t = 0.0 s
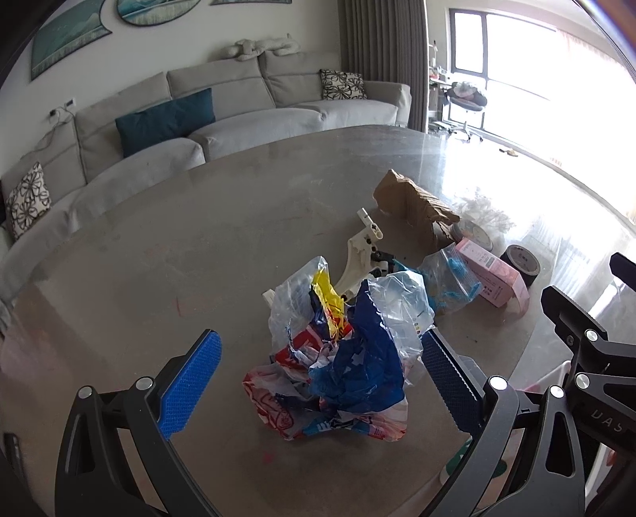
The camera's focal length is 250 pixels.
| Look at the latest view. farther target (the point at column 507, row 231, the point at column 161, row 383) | the point at column 507, row 231 |
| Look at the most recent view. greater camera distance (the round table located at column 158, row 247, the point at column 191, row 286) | the round table located at column 158, row 247 |
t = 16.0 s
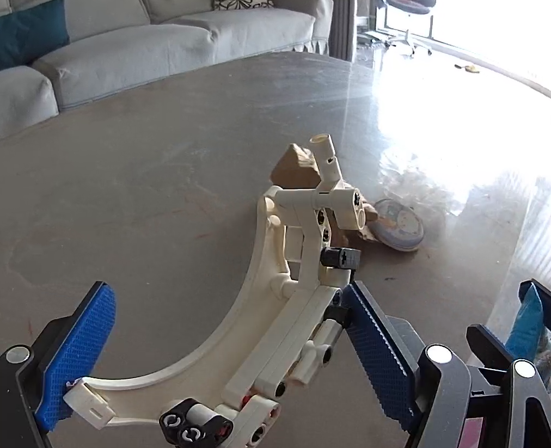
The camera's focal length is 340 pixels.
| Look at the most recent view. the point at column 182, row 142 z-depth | 42.9 centimeters |
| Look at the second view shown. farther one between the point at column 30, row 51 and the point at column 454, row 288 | the point at column 30, row 51 |
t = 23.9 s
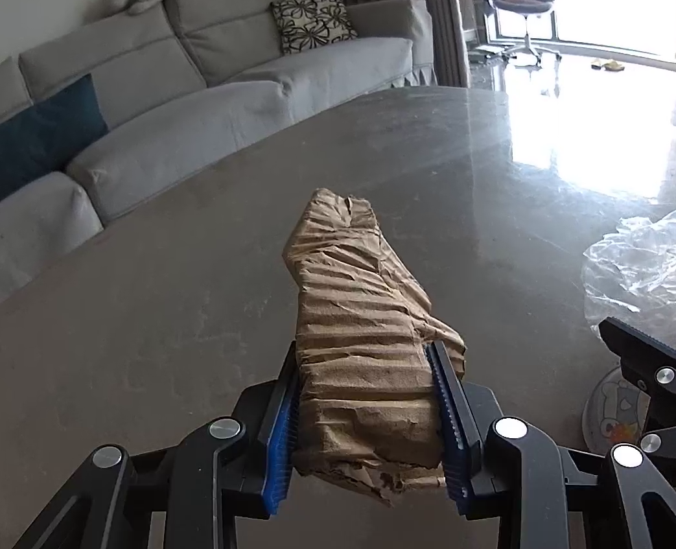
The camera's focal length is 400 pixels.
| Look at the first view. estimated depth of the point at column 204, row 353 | 9.0 centimeters |
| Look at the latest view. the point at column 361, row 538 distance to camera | 14.4 centimeters |
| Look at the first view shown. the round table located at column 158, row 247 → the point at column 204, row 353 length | 27.1 centimeters |
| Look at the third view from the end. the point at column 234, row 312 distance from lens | 20.3 centimeters |
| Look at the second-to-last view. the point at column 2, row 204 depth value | 31.7 centimeters |
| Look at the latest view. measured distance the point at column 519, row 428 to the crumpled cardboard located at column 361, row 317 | 4.5 centimeters |
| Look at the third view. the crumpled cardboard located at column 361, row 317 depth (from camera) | 9.6 centimeters |
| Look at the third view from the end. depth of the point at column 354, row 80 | 167.6 centimeters |
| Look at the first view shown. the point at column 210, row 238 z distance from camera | 29.0 centimeters |
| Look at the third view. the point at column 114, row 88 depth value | 133.6 centimeters |
